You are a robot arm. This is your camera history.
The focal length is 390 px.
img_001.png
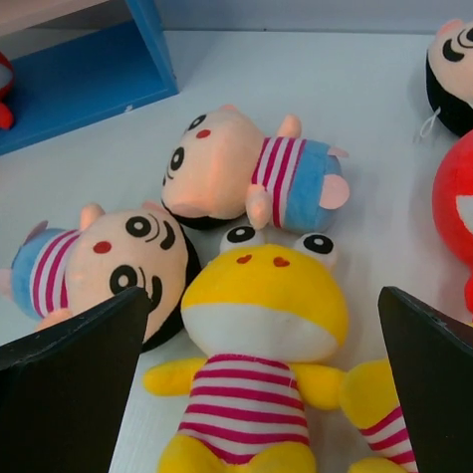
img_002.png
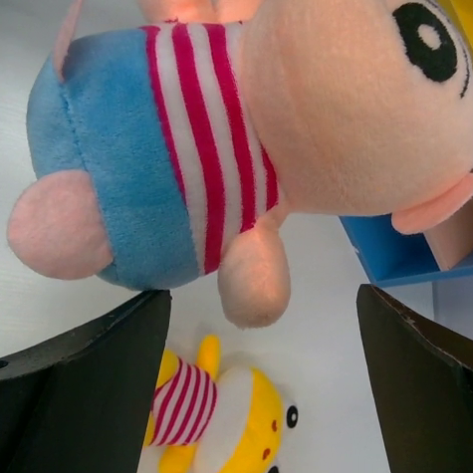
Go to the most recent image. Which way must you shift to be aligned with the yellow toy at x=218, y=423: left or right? left
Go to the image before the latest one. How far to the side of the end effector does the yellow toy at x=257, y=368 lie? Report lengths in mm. left: 6
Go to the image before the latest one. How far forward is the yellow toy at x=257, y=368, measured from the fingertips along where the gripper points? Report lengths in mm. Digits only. 20
